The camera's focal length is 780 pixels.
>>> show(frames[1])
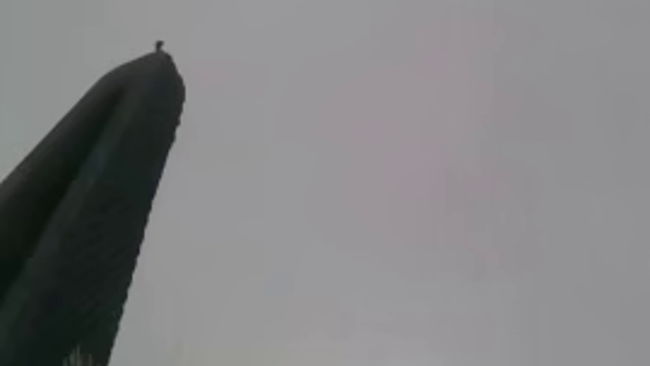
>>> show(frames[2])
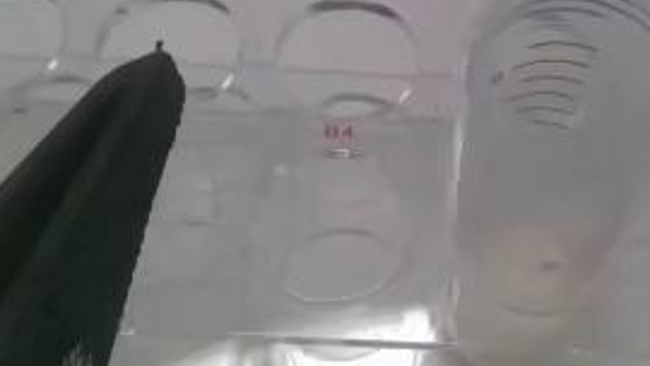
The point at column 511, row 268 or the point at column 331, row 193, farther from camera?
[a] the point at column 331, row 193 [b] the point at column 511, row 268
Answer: [a]
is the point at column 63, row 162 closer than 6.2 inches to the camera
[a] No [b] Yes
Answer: [b]
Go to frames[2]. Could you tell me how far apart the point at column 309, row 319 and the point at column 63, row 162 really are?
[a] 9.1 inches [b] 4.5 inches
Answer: [b]
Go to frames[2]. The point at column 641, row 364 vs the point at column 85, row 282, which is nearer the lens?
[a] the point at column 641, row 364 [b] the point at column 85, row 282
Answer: [b]
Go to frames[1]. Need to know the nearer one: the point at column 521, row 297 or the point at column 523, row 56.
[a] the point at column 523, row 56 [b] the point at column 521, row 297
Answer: [b]
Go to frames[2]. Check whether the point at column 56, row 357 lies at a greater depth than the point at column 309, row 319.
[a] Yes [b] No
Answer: [b]
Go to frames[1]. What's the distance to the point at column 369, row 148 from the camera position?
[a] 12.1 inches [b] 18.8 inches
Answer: [a]
